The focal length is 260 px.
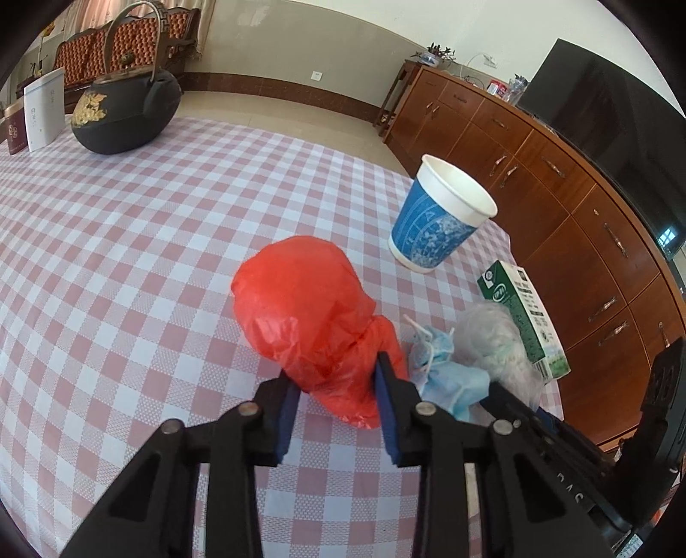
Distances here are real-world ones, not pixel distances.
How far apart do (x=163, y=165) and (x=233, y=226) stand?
0.12 m

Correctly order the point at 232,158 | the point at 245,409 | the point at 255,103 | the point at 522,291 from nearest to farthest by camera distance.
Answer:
1. the point at 245,409
2. the point at 522,291
3. the point at 232,158
4. the point at 255,103

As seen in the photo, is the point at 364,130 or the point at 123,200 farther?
the point at 364,130

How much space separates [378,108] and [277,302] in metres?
2.63

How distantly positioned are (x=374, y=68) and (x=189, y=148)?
2346mm

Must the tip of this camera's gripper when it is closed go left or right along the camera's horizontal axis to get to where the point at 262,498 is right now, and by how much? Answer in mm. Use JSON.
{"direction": "left", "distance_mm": 34}

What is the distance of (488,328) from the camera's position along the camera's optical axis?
5.87 inches

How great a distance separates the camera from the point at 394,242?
21.8 cm

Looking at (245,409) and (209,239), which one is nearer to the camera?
(245,409)

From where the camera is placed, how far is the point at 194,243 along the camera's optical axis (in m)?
0.16

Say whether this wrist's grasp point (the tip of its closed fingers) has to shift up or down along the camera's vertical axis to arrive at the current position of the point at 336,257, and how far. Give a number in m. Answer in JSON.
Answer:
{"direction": "up", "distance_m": 0.049}

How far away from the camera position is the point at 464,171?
43.10 inches

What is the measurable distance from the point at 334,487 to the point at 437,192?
0.621 ft

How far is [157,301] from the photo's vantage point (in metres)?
0.13

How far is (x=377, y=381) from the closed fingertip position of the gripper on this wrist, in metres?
0.03

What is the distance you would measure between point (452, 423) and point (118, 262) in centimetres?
20.1

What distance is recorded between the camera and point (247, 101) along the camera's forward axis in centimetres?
160.5

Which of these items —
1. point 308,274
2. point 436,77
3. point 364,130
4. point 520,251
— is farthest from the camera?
point 364,130

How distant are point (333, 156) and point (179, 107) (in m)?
1.86

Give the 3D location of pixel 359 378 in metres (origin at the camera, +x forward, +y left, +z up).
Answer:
(0.101, -0.010, -0.034)

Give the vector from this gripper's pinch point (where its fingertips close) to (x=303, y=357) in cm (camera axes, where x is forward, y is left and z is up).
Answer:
(-4.3, 1.1, 1.2)

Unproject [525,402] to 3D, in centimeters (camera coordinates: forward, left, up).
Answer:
(12.5, -12.3, -7.1)

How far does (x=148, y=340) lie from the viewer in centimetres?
11.5

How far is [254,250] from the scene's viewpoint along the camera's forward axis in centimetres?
17.6

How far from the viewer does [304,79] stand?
5.593ft

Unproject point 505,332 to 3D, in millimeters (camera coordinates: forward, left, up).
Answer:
(141, -109, -26)
